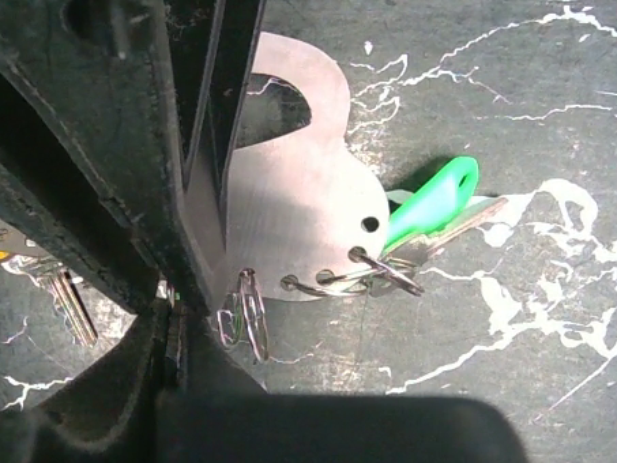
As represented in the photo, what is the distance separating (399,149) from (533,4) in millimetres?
58

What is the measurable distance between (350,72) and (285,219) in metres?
0.074

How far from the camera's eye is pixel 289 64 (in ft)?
0.563

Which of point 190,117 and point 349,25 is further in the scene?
point 349,25

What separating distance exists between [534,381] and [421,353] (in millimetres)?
39

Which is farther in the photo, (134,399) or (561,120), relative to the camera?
(561,120)

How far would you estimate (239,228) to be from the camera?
0.464ft

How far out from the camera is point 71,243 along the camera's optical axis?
0.094 metres

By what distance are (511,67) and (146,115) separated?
15.8cm

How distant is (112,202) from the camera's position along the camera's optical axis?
0.085 metres

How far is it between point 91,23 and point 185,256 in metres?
0.052

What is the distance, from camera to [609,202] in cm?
20.7

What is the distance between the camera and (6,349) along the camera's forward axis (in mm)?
196

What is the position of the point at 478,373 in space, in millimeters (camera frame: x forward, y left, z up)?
(212, -56, -48)

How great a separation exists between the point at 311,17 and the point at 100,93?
140 mm

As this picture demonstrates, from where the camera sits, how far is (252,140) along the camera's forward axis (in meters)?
0.193

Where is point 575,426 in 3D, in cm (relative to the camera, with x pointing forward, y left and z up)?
(21.7, -8.9, -6.6)

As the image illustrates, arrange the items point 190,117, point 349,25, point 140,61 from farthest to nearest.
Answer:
point 349,25, point 190,117, point 140,61

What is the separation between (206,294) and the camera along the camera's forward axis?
12.0 centimetres

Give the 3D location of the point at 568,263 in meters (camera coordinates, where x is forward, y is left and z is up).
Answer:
(0.209, -0.083, -0.011)

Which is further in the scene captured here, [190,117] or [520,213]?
[520,213]

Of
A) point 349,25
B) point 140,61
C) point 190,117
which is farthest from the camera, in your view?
point 349,25

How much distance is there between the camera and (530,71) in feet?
0.654
